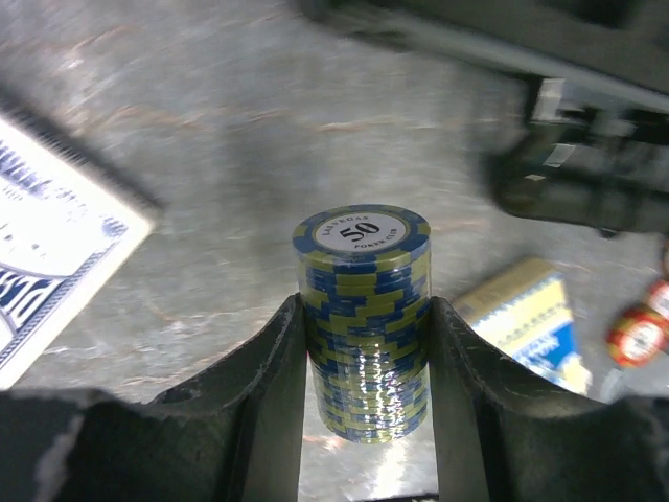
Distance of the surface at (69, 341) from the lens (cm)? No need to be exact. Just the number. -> 19
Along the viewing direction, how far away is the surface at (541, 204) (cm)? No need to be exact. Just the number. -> 20
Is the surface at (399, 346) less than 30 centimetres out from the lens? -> Yes
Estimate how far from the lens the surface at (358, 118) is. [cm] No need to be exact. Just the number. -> 18
